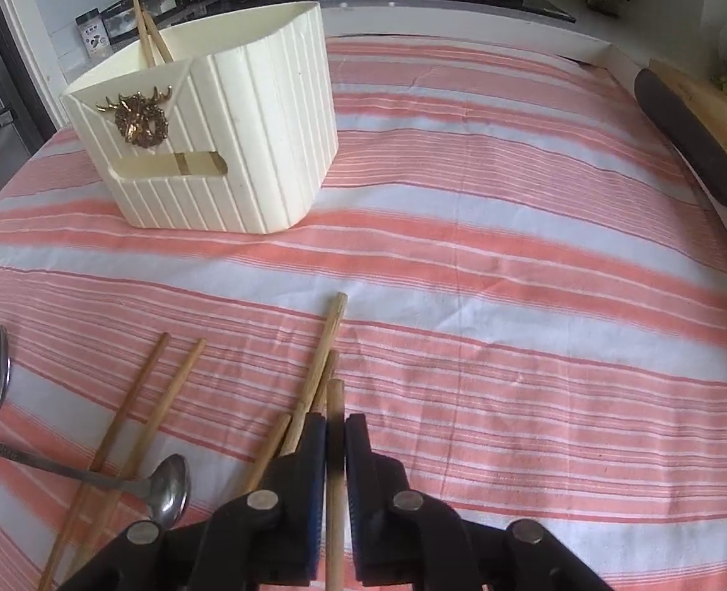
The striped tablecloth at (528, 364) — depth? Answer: The distance from the camera to the striped tablecloth at (528, 364) is 0.181 m.
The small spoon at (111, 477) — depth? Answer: The distance from the camera to the small spoon at (111, 477) is 0.148 m.
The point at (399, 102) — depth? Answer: The distance from the camera to the point at (399, 102) is 0.346 m.
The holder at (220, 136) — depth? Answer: The distance from the camera to the holder at (220, 136) is 0.184 m.
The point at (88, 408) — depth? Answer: The distance from the camera to the point at (88, 408) is 0.173 m.
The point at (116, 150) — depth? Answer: The distance from the camera to the point at (116, 150) is 0.199 m.
